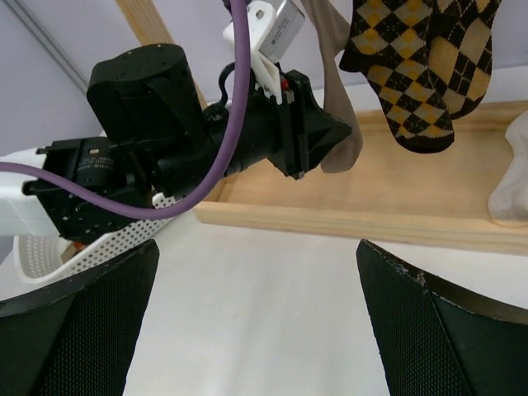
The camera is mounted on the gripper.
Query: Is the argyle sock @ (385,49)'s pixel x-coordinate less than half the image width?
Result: no
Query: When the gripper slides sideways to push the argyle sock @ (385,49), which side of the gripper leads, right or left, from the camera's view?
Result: right
